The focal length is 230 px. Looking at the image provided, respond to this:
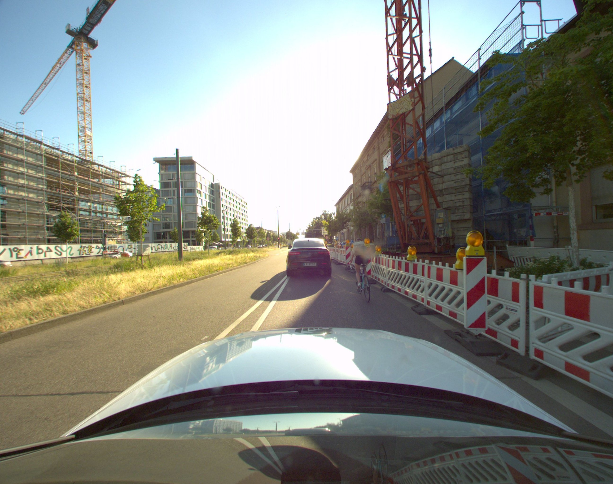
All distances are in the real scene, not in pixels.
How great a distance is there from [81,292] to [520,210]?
48.4ft

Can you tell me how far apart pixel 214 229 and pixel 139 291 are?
1835 cm

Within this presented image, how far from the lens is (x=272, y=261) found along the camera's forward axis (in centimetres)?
1859

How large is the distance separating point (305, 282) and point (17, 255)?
45.0 metres

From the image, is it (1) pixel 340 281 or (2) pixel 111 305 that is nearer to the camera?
(2) pixel 111 305

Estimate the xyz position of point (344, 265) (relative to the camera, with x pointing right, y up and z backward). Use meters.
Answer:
(2.18, -1.58, -14.96)

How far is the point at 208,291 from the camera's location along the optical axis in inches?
287

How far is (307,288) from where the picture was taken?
7619 millimetres

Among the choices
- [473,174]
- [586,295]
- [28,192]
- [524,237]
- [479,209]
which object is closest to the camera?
[586,295]

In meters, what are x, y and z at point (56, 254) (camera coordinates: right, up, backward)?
(-39.57, -2.20, -35.64)

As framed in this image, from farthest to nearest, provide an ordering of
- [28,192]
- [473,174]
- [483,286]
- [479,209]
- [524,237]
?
1. [28,192]
2. [479,209]
3. [524,237]
4. [473,174]
5. [483,286]

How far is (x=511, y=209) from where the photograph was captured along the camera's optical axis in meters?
9.08

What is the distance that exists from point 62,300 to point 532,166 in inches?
470

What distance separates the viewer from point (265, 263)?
56.0 ft

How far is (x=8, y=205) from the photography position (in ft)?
117

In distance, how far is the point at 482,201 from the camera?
10526mm

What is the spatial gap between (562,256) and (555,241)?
5.33 meters

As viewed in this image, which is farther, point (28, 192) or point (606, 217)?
point (28, 192)

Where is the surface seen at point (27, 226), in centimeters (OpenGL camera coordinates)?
(-4504, 224, -3645)

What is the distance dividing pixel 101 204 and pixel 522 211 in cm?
6907

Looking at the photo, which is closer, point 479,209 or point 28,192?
point 479,209

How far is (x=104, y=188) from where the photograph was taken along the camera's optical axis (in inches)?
2075

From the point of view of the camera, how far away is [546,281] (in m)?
2.64
